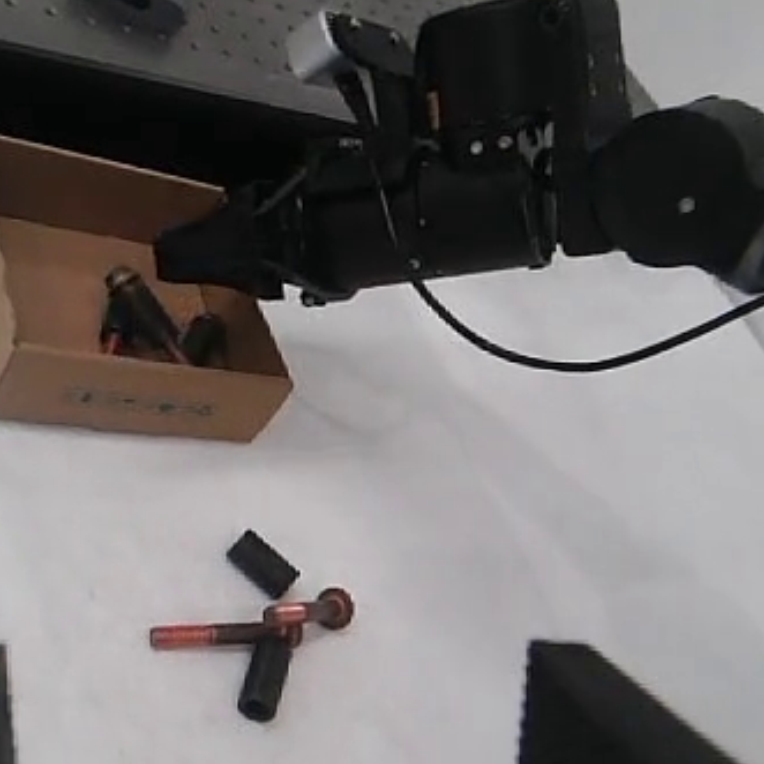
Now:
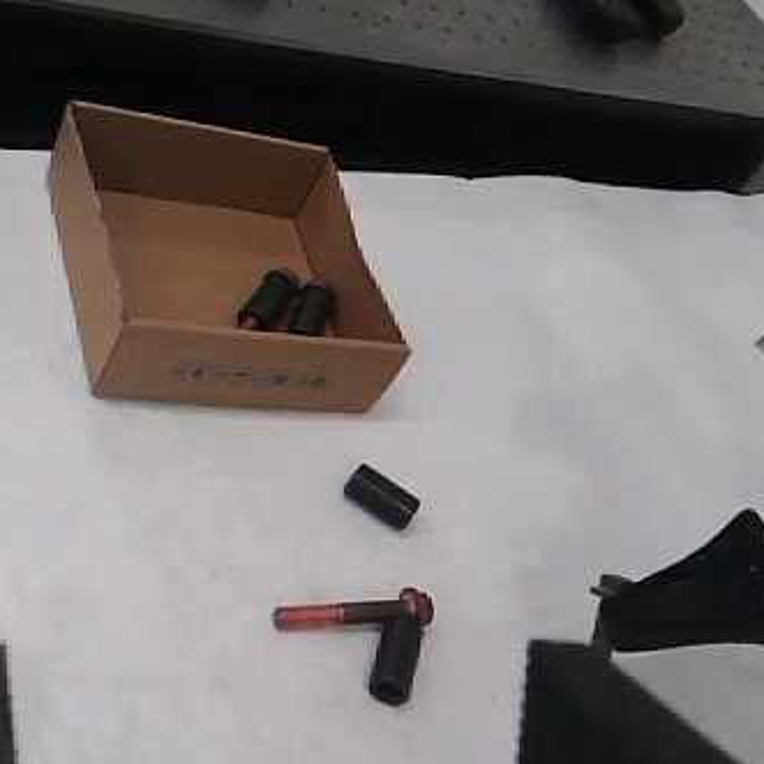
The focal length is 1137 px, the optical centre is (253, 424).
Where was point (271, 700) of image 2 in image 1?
[141, 716]
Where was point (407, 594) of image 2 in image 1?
[278, 616]
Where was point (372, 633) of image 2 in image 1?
[243, 654]
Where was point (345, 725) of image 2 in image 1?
[211, 741]
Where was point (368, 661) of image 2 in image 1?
[237, 680]
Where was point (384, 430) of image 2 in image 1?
[267, 460]
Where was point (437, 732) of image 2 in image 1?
[300, 749]
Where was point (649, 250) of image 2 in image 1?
[527, 298]
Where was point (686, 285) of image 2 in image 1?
[560, 332]
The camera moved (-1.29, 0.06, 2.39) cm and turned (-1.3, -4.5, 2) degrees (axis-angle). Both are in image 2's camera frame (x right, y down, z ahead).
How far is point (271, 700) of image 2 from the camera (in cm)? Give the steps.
In image 1: (141, 716)
Lens distortion: small
With the camera's turn undone = (141, 716) rotated by (1.3, 4.5, -2) degrees = (241, 690)
Parallax in x = 241 - 271 = -30 px
Pixels from centre = 241 - 253 = -12 px
Depth = (focal length * move right - pixels from centre * move ahead) / parallax = (1137 * (-1.29) - (-12) * 2.39) / (-30) = (-1466.73 - (-28.68)) / (-30) = -1438.05 / (-30) = 47.9 cm
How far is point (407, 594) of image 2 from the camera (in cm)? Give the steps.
In image 1: (278, 616)
Lens distortion: small
With the camera's turn undone = (278, 616) rotated by (1.3, 4.5, -2) degrees = (374, 588)
Parallax in x = 374 - 407 = -33 px
Pixels from centre = 374 - 253 = 121 px
Depth = (focal length * move right - pixels from centre * move ahead) / parallax = (1137 * (-1.29) - 121 * 2.39) / (-33) = (-1466.73 - 289.19) / (-33) = -1755.92 / (-33) = 53.2 cm
